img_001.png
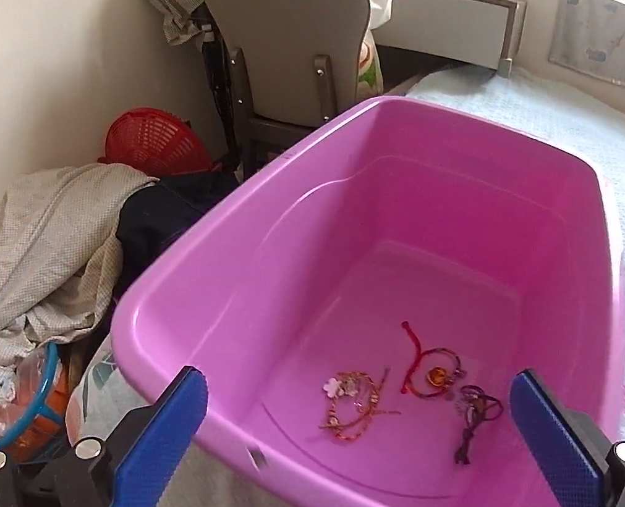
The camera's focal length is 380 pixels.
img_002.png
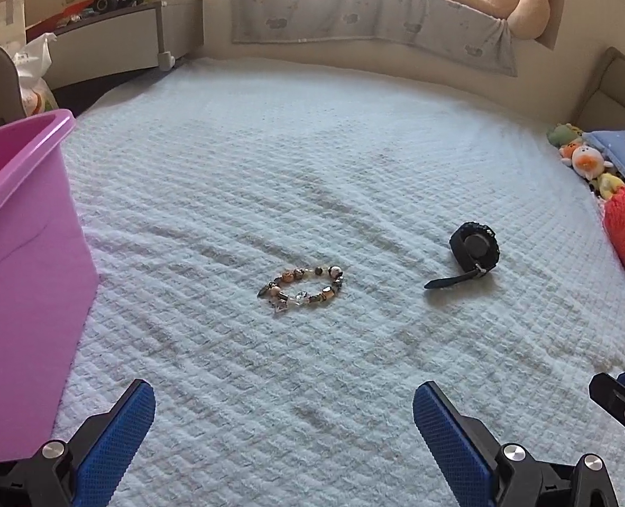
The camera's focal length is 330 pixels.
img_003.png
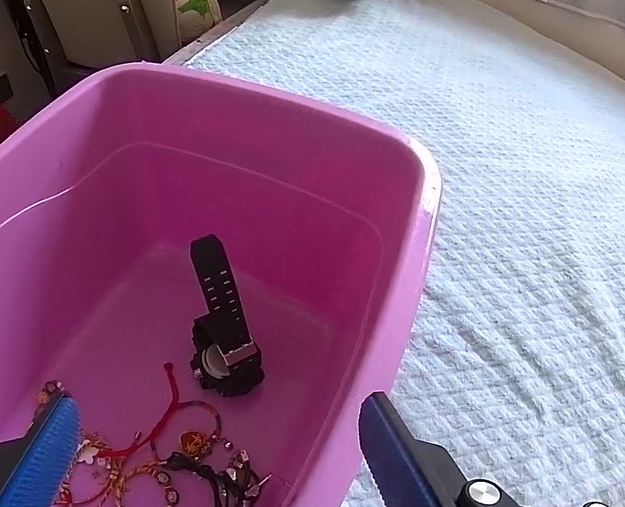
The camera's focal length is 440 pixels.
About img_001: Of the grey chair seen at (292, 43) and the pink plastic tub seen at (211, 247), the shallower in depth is the pink plastic tub.
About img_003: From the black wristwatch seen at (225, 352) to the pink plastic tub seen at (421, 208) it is 6.3 inches.
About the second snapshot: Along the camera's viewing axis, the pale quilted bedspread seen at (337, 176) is 18.9 inches out.
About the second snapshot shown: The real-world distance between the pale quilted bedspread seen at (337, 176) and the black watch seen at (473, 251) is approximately 8.8 inches.
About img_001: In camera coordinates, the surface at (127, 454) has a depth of 2.7 inches.
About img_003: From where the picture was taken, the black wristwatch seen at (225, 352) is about 11.4 inches away.
